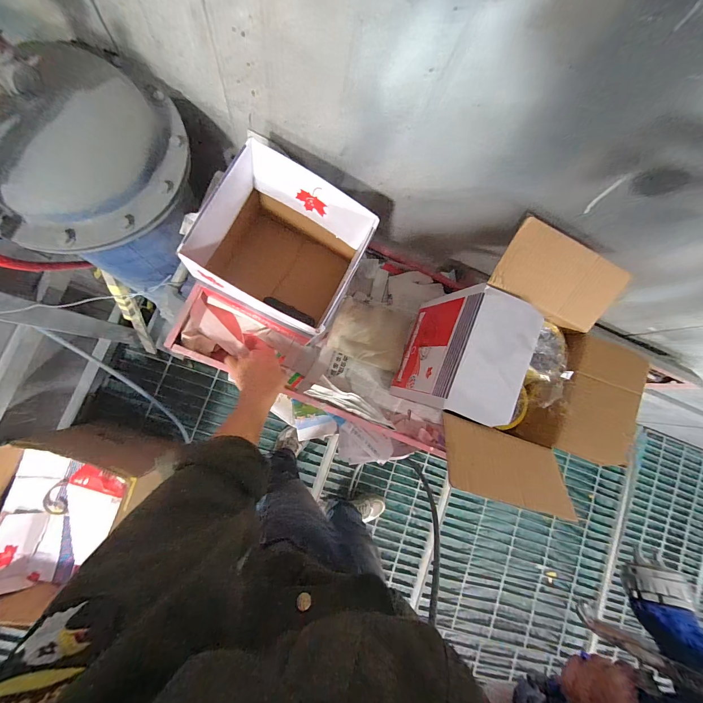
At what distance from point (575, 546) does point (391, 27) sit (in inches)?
78.08

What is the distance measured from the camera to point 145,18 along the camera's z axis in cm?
37.8

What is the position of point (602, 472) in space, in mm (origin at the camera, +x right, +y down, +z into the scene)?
(1185, 572, 1495)

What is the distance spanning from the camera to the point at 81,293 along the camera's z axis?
2.959ft

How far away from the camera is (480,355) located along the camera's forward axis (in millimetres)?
469

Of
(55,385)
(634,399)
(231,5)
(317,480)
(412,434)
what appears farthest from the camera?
(317,480)

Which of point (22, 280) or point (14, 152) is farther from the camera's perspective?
point (22, 280)

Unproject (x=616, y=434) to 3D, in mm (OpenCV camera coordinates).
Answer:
(448, 141, 535)

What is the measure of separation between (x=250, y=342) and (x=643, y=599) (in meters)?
0.603

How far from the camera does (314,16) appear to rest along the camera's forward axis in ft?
1.052

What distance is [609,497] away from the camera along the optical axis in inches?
58.94

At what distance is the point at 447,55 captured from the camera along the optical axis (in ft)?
1.033

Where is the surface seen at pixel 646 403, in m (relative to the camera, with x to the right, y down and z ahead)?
(1.387, 0.243, 1.492)

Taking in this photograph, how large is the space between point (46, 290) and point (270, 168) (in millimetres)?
722

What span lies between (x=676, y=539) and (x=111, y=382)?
102.44 inches

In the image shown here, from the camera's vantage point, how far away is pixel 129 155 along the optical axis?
0.406m

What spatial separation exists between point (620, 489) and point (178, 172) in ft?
6.739

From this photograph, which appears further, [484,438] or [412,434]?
[412,434]

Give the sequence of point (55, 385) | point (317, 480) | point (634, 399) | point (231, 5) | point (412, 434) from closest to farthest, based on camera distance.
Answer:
1. point (231, 5)
2. point (634, 399)
3. point (412, 434)
4. point (55, 385)
5. point (317, 480)

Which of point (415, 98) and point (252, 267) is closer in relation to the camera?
point (415, 98)

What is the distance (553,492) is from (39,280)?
3.844 ft

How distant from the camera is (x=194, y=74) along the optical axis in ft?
1.435

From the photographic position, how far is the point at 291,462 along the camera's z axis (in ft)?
3.685
